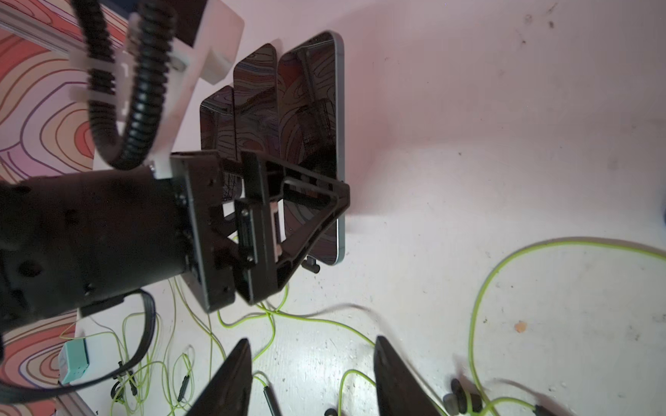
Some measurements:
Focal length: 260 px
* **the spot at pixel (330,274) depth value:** 26 cm
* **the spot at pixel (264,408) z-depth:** 28 cm
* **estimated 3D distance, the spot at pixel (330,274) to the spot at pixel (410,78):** 19 cm
